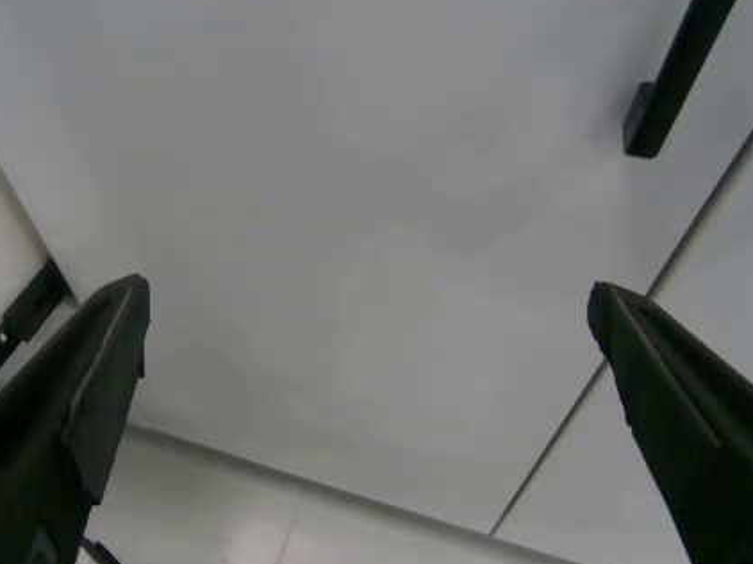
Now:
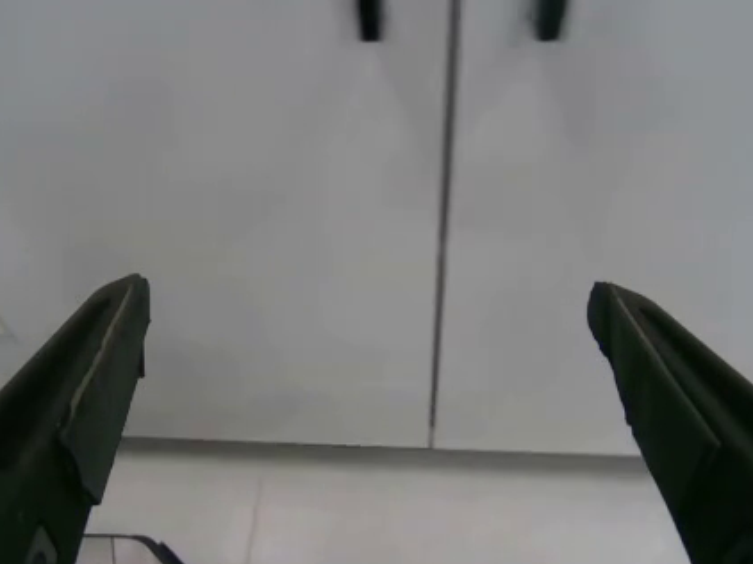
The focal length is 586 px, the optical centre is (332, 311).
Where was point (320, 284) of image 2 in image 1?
[449, 362]
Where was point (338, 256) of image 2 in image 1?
[481, 342]
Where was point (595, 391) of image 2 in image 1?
hidden
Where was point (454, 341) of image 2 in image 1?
[565, 449]
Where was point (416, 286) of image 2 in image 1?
[552, 392]
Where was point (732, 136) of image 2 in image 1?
out of view
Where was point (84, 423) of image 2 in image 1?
on the gripper
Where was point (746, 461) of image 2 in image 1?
on the gripper
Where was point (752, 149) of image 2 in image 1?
out of view
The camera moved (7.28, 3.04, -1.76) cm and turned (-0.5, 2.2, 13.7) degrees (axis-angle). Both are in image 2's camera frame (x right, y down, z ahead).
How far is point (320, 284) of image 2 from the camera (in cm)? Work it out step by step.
In image 1: (449, 362)
Lens distortion: small
Without the rotation = (449, 362) rotated by (0.5, -2.2, -13.7) degrees = (434, 330)
Parallax in x = 434 − 320 = 114 px
Pixels from centre = 434 − 332 = 102 px
Depth = (focal length × move right − pixels from centre × move ahead) / parallax = (586 × 7.28 − 102 × (-1.76)) / 114 = (4266.08 − (-179.52)) / 114 = 4445.6 / 114 = 39.0 cm
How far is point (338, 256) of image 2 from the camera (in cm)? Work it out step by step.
In image 1: (481, 342)
Lens distortion: small
Without the rotation = (481, 342) rotated by (0.5, -2.2, -13.7) degrees = (460, 303)
Parallax in x = 460 − 338 = 122 px
Pixels from centre = 460 − 332 = 128 px
Depth = (focal length × move right − pixels from centre × move ahead) / parallax = (586 × 7.28 − 128 × (-1.76)) / 122 = (4266.08 − (-225.28)) / 122 = 4491.36 / 122 = 36.8 cm
